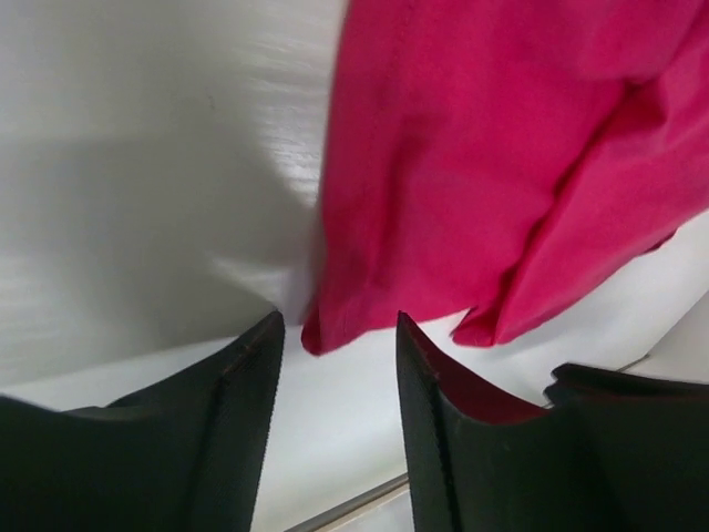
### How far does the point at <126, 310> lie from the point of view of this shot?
Its depth is about 4.5 in.

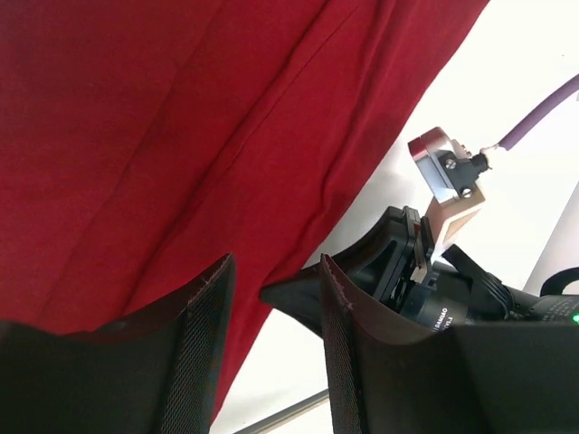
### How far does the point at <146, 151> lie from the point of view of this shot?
Its depth is about 7.4 in.

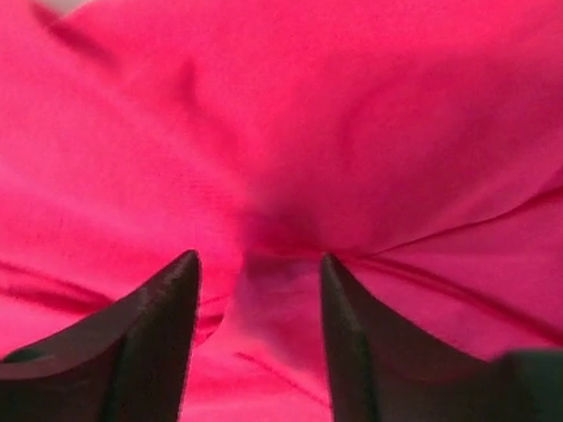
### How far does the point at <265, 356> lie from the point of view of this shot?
Its depth is about 7.2 in.

